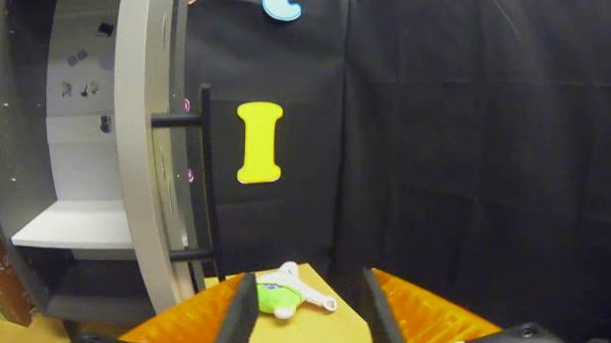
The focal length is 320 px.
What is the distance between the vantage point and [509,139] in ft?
2.344

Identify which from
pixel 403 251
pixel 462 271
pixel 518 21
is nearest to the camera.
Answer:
pixel 518 21

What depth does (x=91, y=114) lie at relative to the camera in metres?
0.646

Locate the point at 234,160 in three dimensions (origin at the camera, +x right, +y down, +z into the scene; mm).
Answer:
(-250, -41, 1123)

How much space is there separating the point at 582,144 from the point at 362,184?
2.801 ft

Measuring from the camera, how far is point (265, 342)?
0.631m

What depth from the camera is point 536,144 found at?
0.647 meters

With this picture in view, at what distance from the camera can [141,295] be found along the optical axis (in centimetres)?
57.6

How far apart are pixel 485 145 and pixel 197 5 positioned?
3.407 feet

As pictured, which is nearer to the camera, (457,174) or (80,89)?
(80,89)

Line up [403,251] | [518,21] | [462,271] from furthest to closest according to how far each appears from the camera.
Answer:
[403,251] → [462,271] → [518,21]

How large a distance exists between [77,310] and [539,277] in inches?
42.49

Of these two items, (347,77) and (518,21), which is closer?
(518,21)

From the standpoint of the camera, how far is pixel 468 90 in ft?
2.632

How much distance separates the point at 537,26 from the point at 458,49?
0.270m

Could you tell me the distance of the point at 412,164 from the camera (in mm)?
1034

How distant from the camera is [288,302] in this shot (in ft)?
2.365

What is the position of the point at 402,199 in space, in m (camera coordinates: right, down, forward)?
(0.339, 0.116, 1.092)

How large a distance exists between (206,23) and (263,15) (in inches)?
8.55

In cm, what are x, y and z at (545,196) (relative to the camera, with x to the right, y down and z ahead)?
(58.9, 8.9, 63.7)

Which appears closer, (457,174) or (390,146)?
(457,174)

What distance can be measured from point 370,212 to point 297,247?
0.350m

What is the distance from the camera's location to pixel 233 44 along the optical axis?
1.009 m
